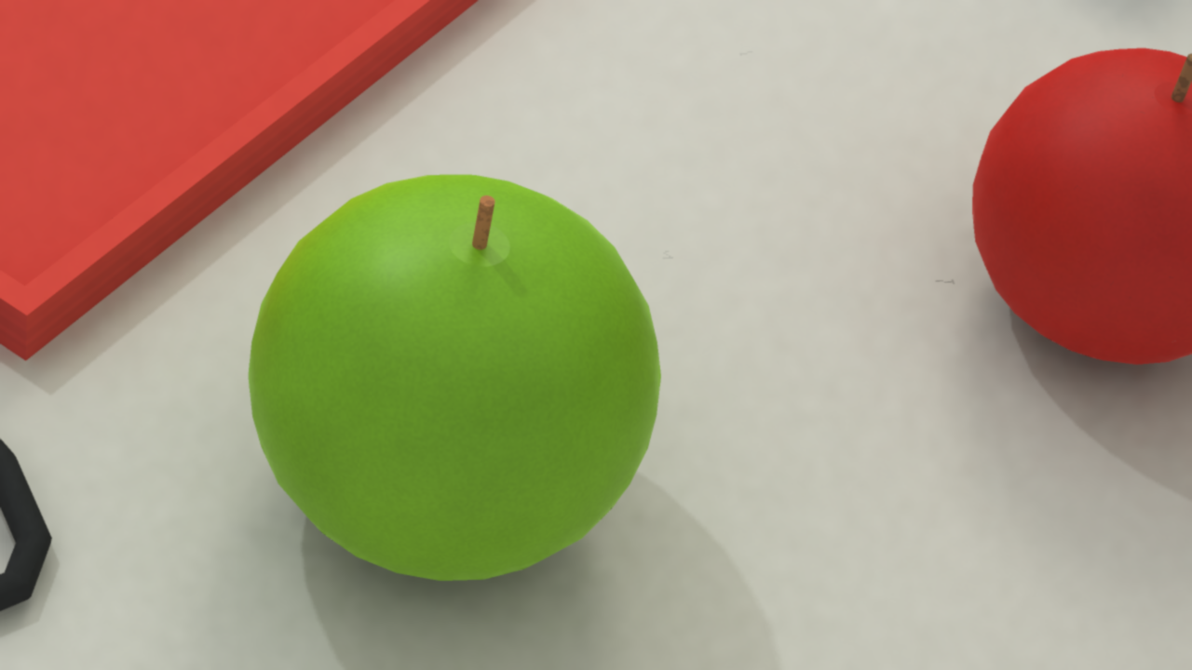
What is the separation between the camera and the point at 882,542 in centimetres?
53.7

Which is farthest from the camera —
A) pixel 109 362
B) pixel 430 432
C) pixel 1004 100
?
pixel 1004 100

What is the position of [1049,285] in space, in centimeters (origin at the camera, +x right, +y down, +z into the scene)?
(8.6, -0.9, 55.0)

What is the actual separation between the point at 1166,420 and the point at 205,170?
0.635 feet

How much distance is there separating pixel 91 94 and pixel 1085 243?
7.80 inches

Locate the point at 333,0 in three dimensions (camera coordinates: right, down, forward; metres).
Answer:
(-0.055, -0.070, 0.611)

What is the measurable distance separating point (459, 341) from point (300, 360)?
0.092 feet

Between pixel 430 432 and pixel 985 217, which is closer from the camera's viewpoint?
pixel 430 432

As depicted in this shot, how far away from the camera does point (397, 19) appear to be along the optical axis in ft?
1.957

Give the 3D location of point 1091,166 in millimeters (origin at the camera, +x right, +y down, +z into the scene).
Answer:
(92, -31, 541)

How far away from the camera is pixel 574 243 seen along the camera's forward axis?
48.9 cm

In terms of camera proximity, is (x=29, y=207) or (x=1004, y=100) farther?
(x=1004, y=100)

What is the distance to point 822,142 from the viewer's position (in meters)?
0.610

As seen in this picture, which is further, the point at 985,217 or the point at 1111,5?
the point at 1111,5

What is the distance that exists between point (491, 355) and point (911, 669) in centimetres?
10.4

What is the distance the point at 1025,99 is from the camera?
561mm

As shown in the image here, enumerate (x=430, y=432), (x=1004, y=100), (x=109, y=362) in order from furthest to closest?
1. (x=1004, y=100)
2. (x=109, y=362)
3. (x=430, y=432)

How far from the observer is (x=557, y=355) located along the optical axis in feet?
1.558

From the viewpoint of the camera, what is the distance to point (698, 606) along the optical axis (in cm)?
52.0

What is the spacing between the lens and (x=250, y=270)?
0.559 m

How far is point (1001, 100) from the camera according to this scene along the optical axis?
0.628 metres

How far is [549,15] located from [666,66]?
2.8 centimetres

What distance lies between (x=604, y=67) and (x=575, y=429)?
0.510 ft
